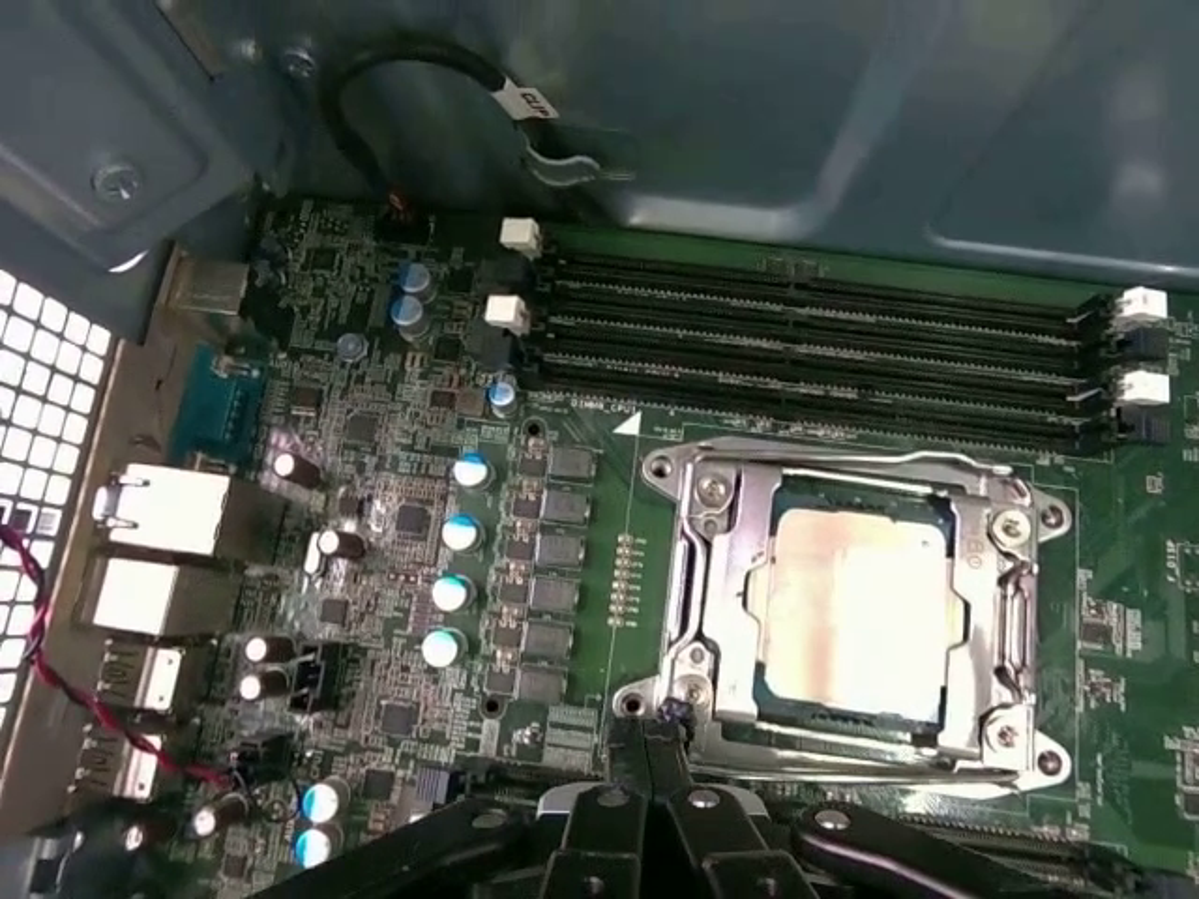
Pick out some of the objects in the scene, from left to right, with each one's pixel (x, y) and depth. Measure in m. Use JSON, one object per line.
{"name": "blue silver capacitor", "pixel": [313, 847], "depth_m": 0.159}
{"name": "blue silver capacitor", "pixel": [326, 800], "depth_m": 0.161}
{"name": "black cable", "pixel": [347, 139], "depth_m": 0.161}
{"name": "green motherboard", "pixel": [373, 369], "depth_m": 0.191}
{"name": "blue silver capacitor", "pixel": [409, 317], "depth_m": 0.184}
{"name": "blue silver capacitor", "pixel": [416, 280], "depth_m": 0.186}
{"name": "blue silver capacitor", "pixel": [441, 647], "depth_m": 0.167}
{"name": "blue silver capacitor", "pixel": [461, 532], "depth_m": 0.172}
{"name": "blue silver capacitor", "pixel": [471, 471], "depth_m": 0.175}
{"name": "blue silver capacitor", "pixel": [503, 396], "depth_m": 0.179}
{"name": "black RAM slot", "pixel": [701, 390], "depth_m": 0.185}
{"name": "black RAM slot", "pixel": [748, 321], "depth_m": 0.187}
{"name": "black RAM slot", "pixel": [808, 362], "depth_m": 0.185}
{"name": "metal CPU socket bracket", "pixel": [832, 615], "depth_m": 0.167}
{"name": "black RAM slot", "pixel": [873, 298], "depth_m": 0.188}

